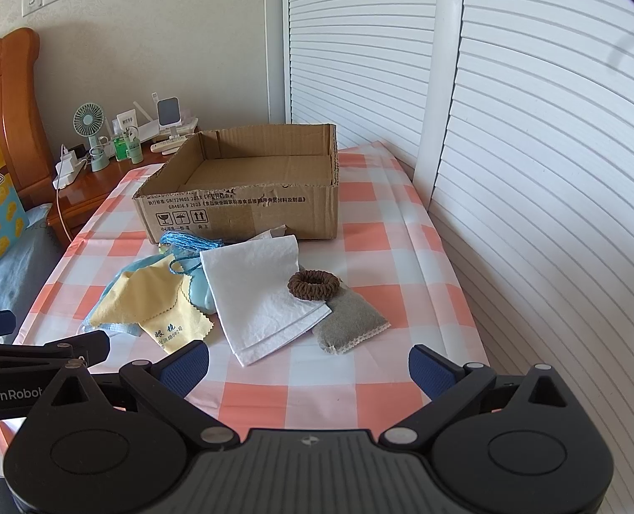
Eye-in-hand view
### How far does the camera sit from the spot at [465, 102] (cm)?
I'd estimate 35.8 cm.

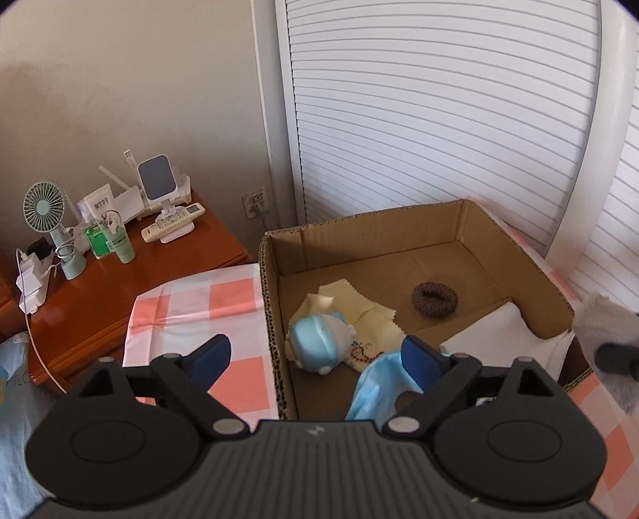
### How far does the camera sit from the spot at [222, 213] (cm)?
I'd estimate 88.2 cm.

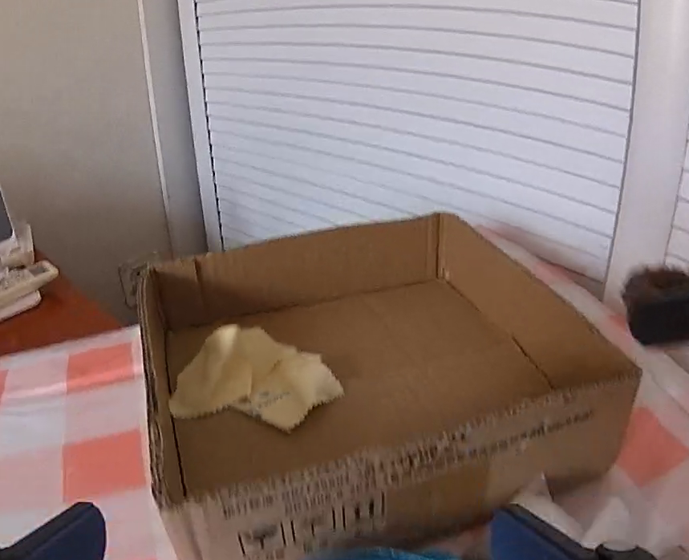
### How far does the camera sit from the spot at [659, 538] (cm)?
I'd estimate 27.8 cm.

